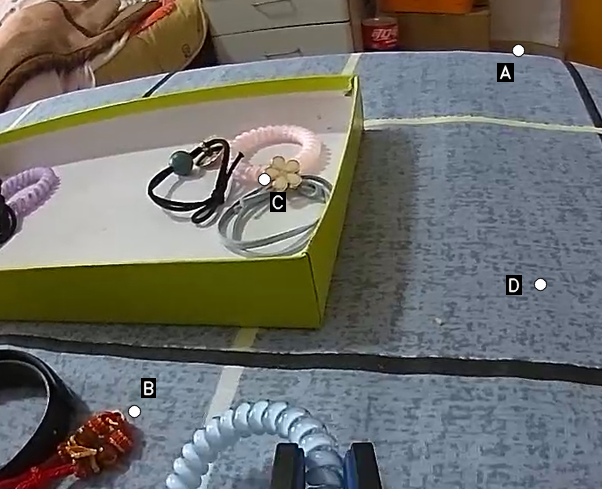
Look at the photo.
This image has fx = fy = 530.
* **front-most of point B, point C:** Point B
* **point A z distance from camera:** 62.9 in
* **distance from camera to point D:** 7.0 in
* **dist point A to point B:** 70.2 in
